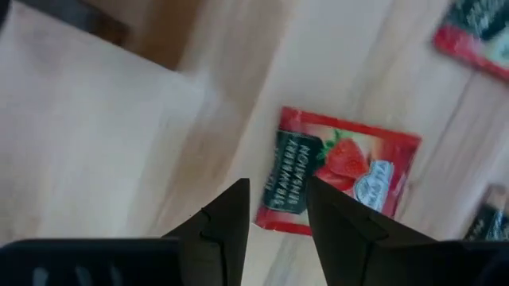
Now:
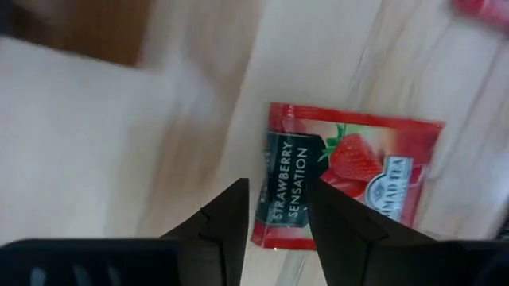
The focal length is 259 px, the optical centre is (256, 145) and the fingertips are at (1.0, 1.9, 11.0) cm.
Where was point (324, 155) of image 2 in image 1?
[322, 153]
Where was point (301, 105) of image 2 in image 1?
[307, 111]
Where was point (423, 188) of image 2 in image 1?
[403, 191]
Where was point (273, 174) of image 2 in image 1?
[279, 166]
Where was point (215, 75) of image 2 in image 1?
[235, 90]
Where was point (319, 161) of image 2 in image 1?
[317, 158]
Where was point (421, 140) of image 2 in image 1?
[402, 150]
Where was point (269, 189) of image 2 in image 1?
[274, 179]
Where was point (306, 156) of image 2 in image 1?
[308, 154]
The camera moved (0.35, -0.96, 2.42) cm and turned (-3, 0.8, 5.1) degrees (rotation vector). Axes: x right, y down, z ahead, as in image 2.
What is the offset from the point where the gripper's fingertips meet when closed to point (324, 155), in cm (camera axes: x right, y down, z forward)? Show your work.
Same point in image 1: (322, 153)
Lens distortion: small
Without the rotation = (322, 153) rotated by (3, -0.8, -5.1) degrees = (318, 134)
Disparity in y = 134 - 155 = -21 px
Pixels from centre = 134 - 145 = -11 px
Depth = (focal length * move down - pixels from centre * move ahead) / disparity = (259 * (-0.96) - (-11) * 2.42) / (-21) = (-248.64 - (-26.62)) / (-21) = -222.02 / (-21) = 10.6 cm
Right of the camera = (x - centre x) * depth / focal length = (324 - 256) * 10.6 / 259 = 2.8 cm
Down from the camera = (y - centre y) * depth / focal length = (155 - 145) * 10.6 / 259 = 0.4 cm
Offset = (right, down, depth) - fingertips = (2.8, 0.4, 10.6) - (1.0, 1.9, 11.0) = (1.8, -1.5, -0.4) cm
Is that point where the fingertips would close? maybe
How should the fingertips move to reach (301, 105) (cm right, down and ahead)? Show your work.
Same point in image 1: (307, 111)
Lens distortion: small
Without the rotation = (307, 111) rotated by (3, -0.8, -5.1) degrees = (300, 93)
Disparity in y = 93 - 105 = -12 px
Pixels from centre = 93 - 145 = -52 px
Depth = (focal length * move down - pixels from centre * move ahead) / disparity = (259 * (-0.96) - (-52) * 2.42) / (-12) = (-248.64 - (-125.84)) / (-12) = -122.8 / (-12) = 10.2 cm
Right of the camera = (x - centre x) * depth / focal length = (301 - 256) * 10.2 / 259 = 1.8 cm
Down from the camera = (y - centre y) * depth / focal length = (105 - 145) * 10.2 / 259 = -1.6 cm
Offset = (right, down, depth) - fingertips = (1.8, -1.6, 10.2) - (1.0, 1.9, 11.0) = (0.8, -3.5, -0.8) cm
Is that point where the fingertips would close? no
